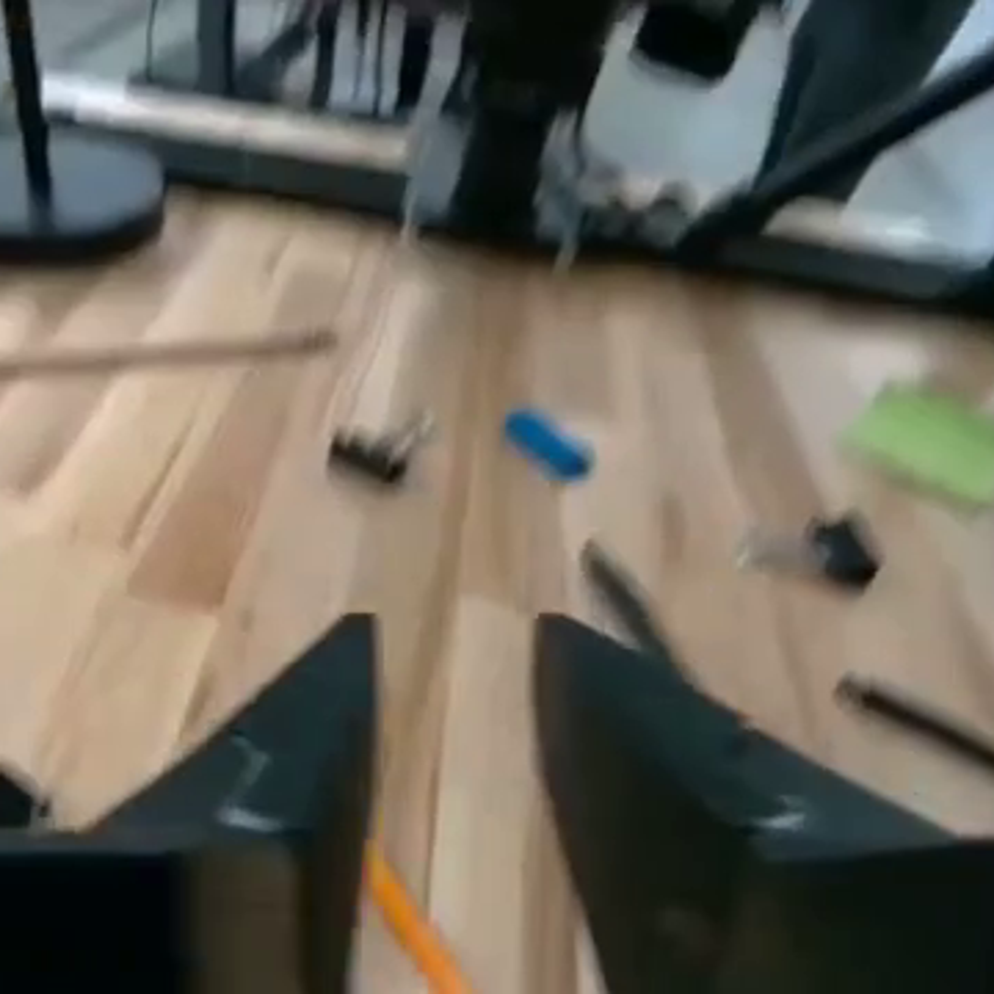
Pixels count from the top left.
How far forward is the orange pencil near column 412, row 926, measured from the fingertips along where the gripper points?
Close to 105 millimetres.
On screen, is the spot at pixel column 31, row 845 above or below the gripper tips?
The spot at pixel column 31, row 845 appears below the gripper tips in the photo.
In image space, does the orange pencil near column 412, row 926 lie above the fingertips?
No.
